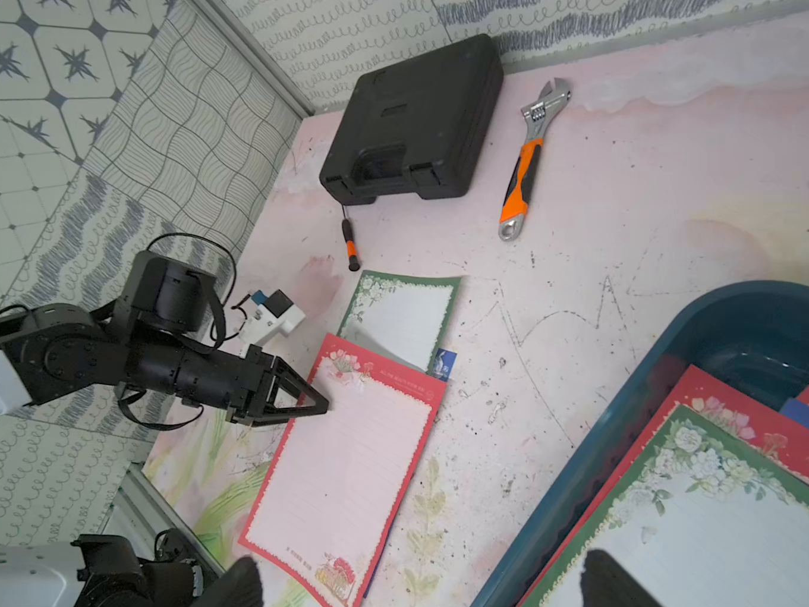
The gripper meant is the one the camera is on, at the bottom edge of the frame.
What's the depth to the storage box at (764,321)?
A. 6 centimeters B. 13 centimeters C. 27 centimeters D. 3 centimeters
C.
Say the move that gets the fingers lined up with the stationery paper at (808,587).
A. right by 23 centimeters and up by 14 centimeters B. right by 23 centimeters and down by 14 centimeters C. left by 23 centimeters and up by 14 centimeters D. left by 23 centimeters and down by 14 centimeters
B.
how far is the stationery paper at (808,587) in front of gripper along the direction its pointing
A. 9 centimeters B. 2 centimeters C. 3 centimeters D. 5 centimeters
A.
State the lateral offset of the storage box at (764,321) with respect to the gripper tips.
A. right by 23 centimeters B. left by 23 centimeters
A.
